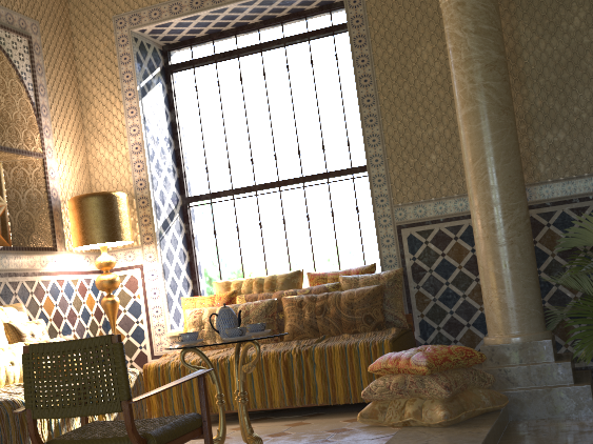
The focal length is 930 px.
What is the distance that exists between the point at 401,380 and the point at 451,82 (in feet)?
12.7

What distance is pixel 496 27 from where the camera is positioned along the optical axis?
992 centimetres

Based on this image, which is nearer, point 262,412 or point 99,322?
point 262,412

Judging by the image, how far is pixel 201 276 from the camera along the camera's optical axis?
13.1m

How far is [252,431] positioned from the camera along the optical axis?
7.91 m

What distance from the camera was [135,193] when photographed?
1195cm

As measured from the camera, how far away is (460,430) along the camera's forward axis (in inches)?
310

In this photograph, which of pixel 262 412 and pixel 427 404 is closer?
pixel 427 404

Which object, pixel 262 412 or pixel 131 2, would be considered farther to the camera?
pixel 131 2

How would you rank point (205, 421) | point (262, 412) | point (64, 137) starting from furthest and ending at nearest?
point (64, 137)
point (262, 412)
point (205, 421)

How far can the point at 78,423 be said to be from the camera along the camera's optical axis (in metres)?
8.46

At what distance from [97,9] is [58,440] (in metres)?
8.24

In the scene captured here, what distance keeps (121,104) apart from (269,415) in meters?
4.51

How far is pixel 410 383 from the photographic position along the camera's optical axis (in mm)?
8434

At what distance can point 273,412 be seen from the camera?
10526 mm

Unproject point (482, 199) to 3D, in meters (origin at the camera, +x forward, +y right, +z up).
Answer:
(9.79, 1.89, 0.22)

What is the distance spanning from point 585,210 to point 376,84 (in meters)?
2.71

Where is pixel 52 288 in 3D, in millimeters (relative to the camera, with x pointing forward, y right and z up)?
(10857, -2903, -793)

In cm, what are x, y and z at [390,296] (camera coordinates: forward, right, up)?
(1043, 103, -82)

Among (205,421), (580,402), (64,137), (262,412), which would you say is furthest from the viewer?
(64,137)

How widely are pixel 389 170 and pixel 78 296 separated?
13.4ft

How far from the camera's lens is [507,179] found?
973cm

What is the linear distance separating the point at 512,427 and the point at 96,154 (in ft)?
20.8
